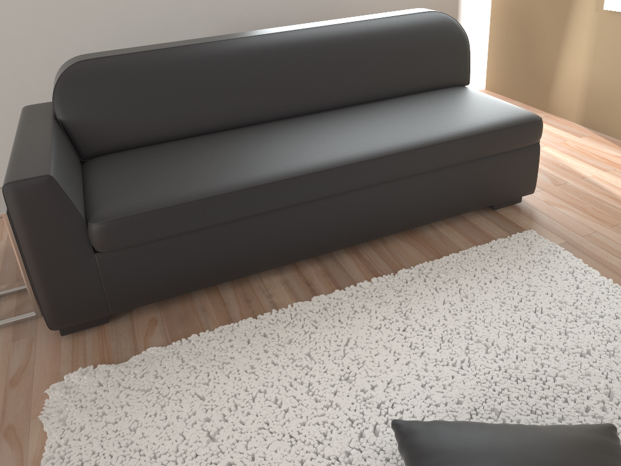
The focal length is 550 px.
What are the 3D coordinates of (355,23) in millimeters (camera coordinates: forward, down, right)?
(2700, -1066, 233)

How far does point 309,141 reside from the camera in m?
2.31

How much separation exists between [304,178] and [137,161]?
2.32ft

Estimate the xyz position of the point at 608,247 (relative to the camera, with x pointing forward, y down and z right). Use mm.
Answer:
(2341, 60, 1262)

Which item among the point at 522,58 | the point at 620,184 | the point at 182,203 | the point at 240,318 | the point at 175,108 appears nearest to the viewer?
the point at 182,203

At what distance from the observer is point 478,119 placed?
241 centimetres

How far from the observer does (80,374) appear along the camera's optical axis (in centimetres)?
188

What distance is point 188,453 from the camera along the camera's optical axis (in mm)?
1593

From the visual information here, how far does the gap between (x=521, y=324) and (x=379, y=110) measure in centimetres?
118

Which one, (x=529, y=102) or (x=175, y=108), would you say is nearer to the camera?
(x=175, y=108)

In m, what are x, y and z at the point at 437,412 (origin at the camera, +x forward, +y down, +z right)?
(1.65, 0.51, 0.37)

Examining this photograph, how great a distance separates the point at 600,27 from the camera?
3.15m

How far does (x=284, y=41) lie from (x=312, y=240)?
3.30ft

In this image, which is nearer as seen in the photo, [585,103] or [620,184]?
[620,184]

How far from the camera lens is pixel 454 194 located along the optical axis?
2455 millimetres

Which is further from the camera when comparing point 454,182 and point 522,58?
point 522,58

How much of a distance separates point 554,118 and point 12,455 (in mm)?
3494

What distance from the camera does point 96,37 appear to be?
305 cm

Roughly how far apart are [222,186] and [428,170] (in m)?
0.88

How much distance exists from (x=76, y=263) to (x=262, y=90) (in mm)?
1125

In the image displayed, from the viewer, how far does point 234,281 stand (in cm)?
231

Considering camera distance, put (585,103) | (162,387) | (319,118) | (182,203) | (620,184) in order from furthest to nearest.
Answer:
(585,103) > (620,184) > (319,118) > (182,203) > (162,387)

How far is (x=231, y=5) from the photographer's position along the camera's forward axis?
3238 millimetres
